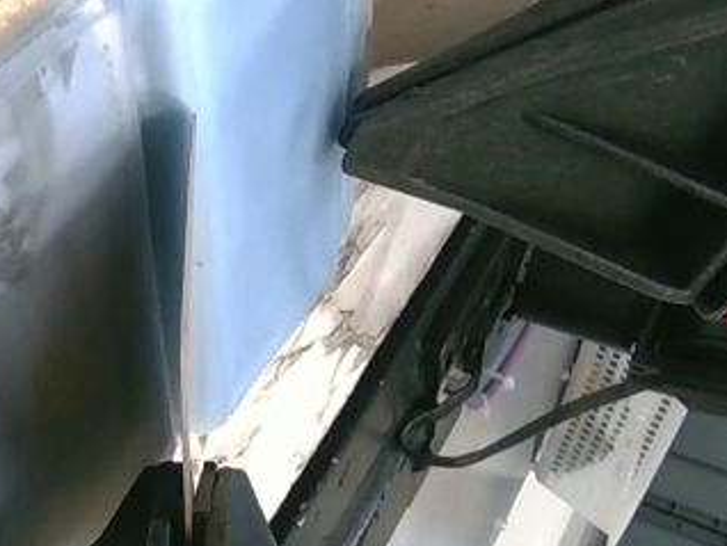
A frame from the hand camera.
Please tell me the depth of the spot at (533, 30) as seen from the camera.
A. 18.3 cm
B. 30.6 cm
A

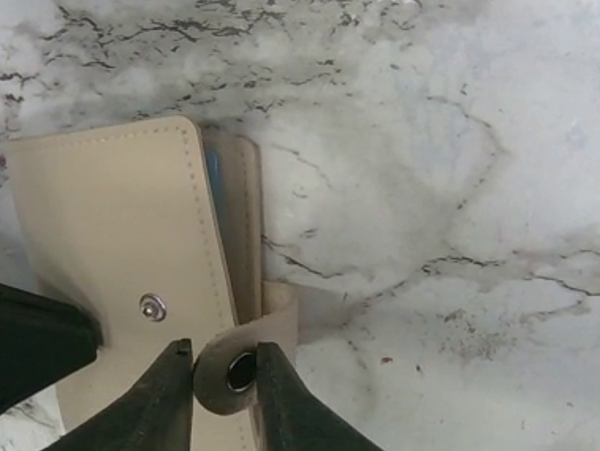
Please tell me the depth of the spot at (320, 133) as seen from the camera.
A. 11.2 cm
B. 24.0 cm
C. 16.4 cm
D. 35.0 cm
C

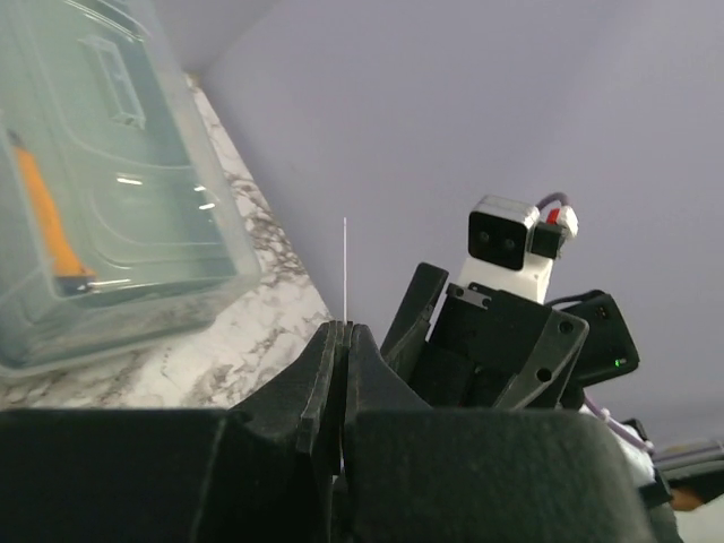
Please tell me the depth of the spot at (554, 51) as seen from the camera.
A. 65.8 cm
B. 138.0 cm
A

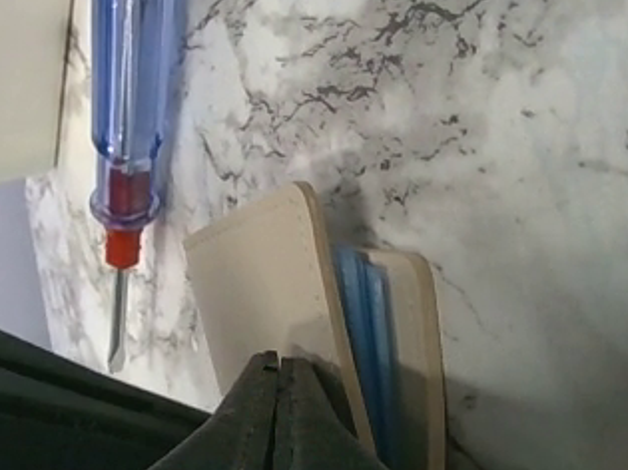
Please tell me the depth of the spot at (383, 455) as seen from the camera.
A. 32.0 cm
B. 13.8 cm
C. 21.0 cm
B

